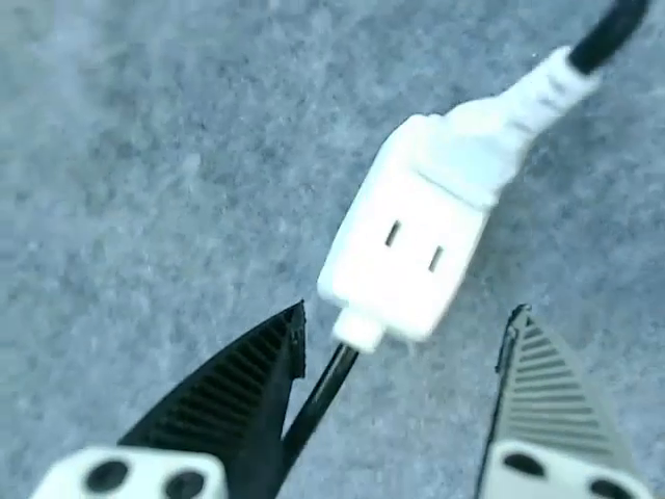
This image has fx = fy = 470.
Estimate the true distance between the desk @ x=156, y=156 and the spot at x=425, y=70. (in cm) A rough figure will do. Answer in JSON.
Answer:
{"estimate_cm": 7}
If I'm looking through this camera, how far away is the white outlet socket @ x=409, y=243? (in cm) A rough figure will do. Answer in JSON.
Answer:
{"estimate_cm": 11}
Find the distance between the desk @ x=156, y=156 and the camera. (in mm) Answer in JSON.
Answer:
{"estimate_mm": 127}
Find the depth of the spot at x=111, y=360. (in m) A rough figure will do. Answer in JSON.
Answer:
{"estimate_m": 0.16}
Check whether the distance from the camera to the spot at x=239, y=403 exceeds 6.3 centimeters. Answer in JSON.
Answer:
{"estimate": true}
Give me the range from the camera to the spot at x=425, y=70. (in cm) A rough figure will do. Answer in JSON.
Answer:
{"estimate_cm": 12}
